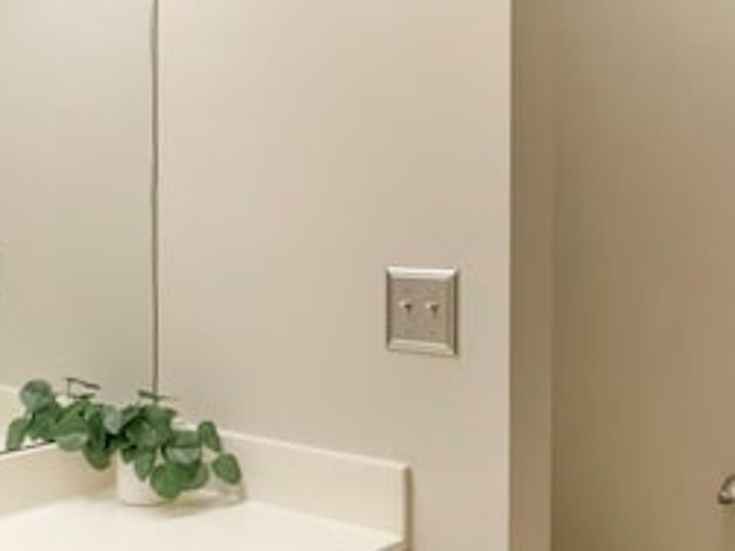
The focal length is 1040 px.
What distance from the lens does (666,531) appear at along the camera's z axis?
2355 mm

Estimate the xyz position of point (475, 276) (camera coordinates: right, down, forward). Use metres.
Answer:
(0.15, 0.00, 1.43)

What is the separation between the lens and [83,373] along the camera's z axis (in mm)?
1830

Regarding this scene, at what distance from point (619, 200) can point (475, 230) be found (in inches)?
40.5

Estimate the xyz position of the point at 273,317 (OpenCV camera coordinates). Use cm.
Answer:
(-15, 7, 166)

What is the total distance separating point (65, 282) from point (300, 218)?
1.53ft

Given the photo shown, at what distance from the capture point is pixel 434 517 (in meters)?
1.50

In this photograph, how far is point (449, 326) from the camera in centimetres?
145

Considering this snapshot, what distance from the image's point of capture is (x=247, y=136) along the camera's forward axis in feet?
5.51

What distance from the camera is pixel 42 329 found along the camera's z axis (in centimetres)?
180

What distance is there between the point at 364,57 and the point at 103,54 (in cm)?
53

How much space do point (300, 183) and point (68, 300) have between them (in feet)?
1.61

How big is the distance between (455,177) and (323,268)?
27 centimetres

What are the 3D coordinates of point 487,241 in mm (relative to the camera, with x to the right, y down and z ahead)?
(162, -48, 1419)

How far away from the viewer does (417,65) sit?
1471mm

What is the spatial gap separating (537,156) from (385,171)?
22 cm

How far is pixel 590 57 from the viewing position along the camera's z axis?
94.1 inches

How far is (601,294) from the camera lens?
2.40m

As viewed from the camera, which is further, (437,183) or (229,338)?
(229,338)
